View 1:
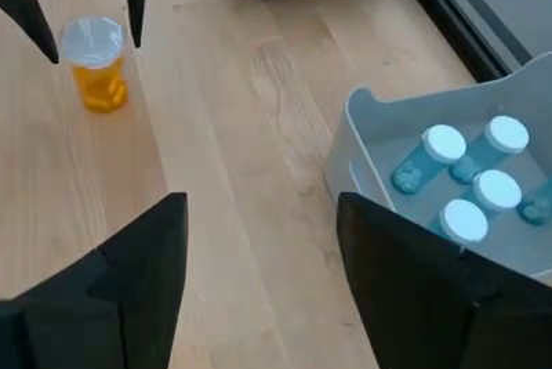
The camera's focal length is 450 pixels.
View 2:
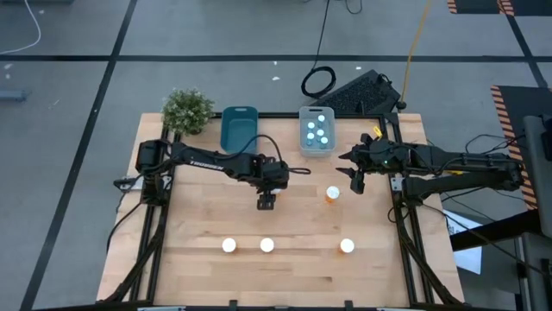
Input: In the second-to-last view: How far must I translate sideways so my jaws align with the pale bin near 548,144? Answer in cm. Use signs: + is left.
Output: -25.1
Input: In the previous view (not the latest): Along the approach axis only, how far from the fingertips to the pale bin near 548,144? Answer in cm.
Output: 23.0
